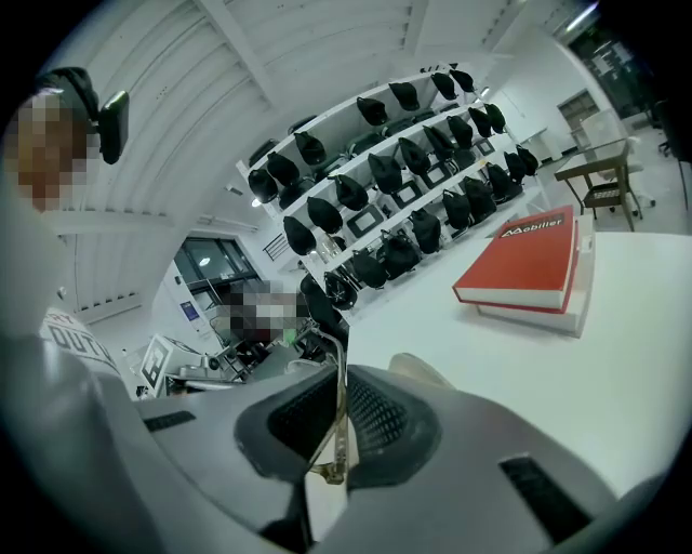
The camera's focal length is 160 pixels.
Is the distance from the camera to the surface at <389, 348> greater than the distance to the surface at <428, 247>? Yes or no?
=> No.
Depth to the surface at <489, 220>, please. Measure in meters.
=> About 0.921 m.
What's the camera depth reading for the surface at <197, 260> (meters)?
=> About 3.725 m.
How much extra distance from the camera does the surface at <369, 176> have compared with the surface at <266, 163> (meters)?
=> About 0.309 m.
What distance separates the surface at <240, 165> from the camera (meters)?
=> About 0.847 m.
